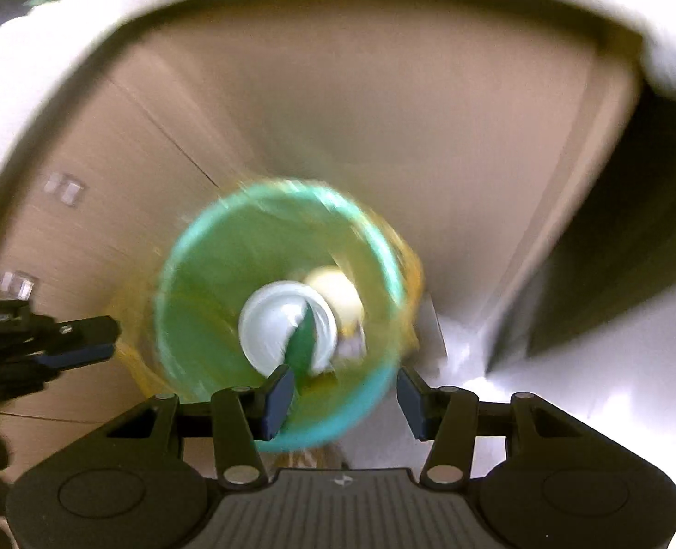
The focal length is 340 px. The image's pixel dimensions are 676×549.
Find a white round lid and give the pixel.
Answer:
(270,326)

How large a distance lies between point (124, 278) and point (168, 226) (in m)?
0.089

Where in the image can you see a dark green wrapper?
(305, 344)

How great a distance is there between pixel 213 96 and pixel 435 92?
23.9 centimetres

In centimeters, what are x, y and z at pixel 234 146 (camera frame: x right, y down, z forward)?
(-12.8, -16.1, 39.7)

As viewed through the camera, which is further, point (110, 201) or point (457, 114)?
point (110, 201)

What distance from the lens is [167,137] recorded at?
1.153 ft

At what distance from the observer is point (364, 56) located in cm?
18.3

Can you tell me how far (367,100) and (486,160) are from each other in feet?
0.303

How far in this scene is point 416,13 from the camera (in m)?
0.135

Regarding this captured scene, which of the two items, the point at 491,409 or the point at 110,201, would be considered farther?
the point at 110,201

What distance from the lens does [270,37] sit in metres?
0.197

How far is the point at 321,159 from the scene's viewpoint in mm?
337

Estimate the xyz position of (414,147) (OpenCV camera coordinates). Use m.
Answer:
(0.057, -0.096, 0.242)

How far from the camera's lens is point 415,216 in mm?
334

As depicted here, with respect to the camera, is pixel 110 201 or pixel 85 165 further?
pixel 110 201

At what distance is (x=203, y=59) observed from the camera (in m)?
0.252

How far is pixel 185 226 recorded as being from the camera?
1.415 ft

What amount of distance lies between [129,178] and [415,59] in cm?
33.0
